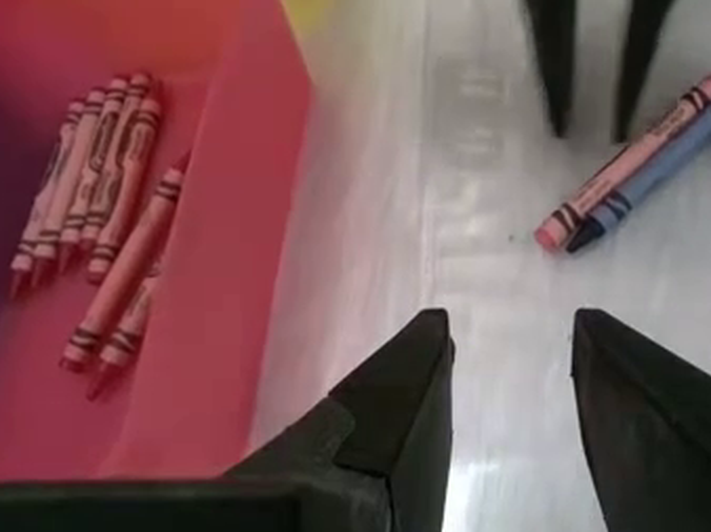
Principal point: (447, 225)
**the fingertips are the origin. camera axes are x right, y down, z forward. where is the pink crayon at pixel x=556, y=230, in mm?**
(25, -18, 109)

